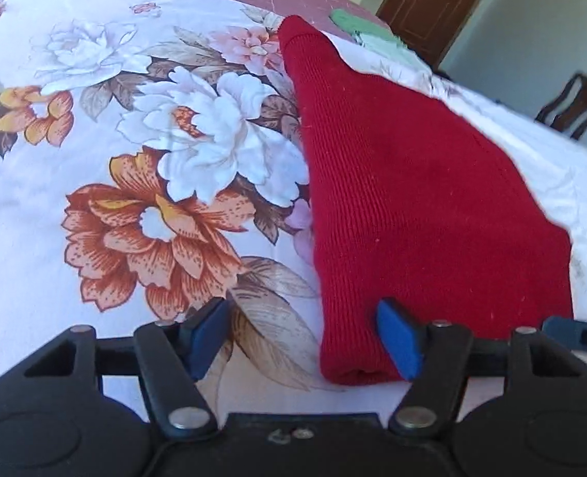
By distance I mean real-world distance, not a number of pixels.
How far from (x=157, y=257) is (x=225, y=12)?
12.14 inches

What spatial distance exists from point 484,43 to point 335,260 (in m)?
3.323

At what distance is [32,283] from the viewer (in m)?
0.128

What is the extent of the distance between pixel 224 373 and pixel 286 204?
3.96 inches

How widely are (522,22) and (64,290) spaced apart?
3.246 m

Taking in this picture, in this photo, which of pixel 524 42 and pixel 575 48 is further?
pixel 524 42

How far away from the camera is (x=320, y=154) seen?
21.3 cm

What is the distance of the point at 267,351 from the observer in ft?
0.500

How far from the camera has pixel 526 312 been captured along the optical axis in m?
0.181

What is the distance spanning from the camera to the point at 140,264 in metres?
0.154

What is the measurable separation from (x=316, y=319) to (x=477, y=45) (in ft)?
11.124

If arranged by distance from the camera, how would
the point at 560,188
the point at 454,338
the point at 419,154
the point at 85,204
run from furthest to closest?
the point at 560,188 > the point at 419,154 > the point at 85,204 > the point at 454,338

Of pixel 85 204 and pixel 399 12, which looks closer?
pixel 85 204

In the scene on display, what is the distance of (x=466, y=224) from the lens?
0.195m

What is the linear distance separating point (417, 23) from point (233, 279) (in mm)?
3239

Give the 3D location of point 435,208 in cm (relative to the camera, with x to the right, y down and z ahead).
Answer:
(7.4, -1.5, 19.3)

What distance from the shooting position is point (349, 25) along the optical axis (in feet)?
4.331

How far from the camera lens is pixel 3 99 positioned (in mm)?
178

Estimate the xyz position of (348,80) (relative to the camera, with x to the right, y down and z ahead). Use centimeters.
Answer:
(4.0, -11.6, 26.6)

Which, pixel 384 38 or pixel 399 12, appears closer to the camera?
pixel 384 38

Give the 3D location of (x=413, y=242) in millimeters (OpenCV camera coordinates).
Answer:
(55, 2, 172)

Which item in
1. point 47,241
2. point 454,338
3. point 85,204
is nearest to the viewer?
point 454,338

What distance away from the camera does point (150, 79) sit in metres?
0.238
